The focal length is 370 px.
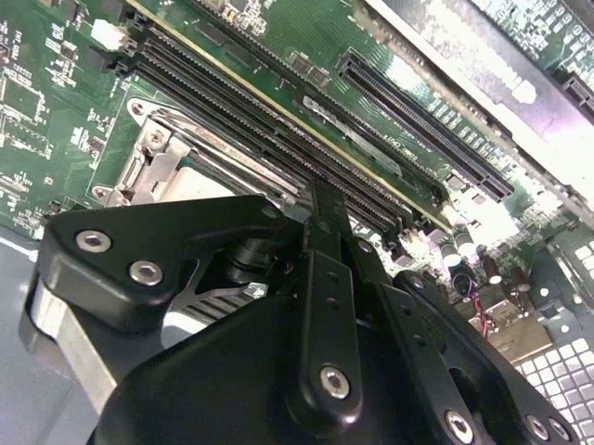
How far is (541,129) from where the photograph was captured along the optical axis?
0.08 m

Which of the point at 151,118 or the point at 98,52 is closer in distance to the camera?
the point at 98,52

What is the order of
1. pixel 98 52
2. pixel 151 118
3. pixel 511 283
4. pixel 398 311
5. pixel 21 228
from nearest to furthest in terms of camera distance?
pixel 398 311 < pixel 98 52 < pixel 151 118 < pixel 511 283 < pixel 21 228

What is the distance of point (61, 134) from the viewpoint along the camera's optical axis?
171 mm

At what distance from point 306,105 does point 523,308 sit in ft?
0.51

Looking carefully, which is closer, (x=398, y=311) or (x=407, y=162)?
(x=398, y=311)

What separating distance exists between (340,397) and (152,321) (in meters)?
0.04

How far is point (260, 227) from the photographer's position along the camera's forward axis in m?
0.11

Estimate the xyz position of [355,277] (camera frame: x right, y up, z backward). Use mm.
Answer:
(18, -18, -112)

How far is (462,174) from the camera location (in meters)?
0.15

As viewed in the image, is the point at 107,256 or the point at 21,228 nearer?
the point at 107,256

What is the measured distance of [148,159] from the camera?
171 mm

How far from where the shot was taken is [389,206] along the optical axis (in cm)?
17.0

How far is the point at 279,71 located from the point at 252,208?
0.06 metres

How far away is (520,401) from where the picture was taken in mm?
84

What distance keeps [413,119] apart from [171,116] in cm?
10.0

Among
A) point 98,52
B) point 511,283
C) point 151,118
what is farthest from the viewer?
point 511,283

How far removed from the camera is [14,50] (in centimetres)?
14.9

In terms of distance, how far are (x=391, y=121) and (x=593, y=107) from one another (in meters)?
0.07

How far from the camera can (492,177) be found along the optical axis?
150 millimetres

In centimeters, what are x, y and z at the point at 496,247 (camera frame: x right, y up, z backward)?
(10.2, -1.4, -18.5)

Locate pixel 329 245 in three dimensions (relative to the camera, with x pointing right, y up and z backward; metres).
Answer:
(0.011, -0.008, -0.117)
